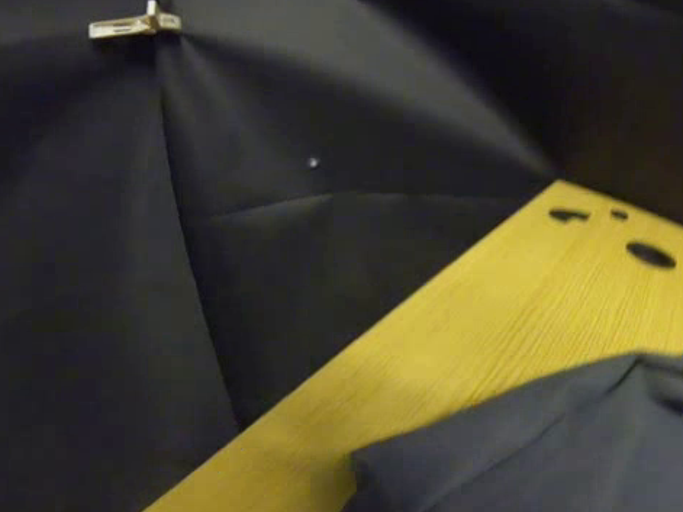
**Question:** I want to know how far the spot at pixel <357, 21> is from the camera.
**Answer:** Somewhere near 19.0 inches.

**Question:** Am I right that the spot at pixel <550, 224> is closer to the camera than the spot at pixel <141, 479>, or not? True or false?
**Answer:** true

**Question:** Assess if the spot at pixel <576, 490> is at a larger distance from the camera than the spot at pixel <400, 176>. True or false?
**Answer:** false

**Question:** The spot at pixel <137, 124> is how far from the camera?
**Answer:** 18.5 inches, roughly.

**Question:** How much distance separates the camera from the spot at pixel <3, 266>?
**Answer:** The depth is 16.0 inches.

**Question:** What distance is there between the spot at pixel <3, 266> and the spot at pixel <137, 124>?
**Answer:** It comes to 8.8 inches.

